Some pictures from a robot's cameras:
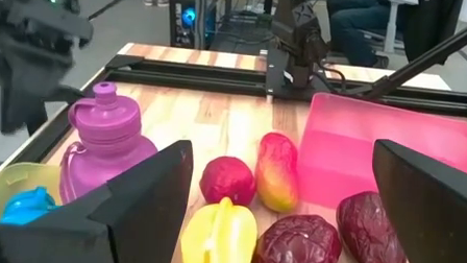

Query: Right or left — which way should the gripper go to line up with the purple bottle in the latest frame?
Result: left
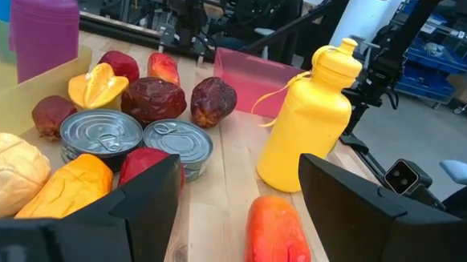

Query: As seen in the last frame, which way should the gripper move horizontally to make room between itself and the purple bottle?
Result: right
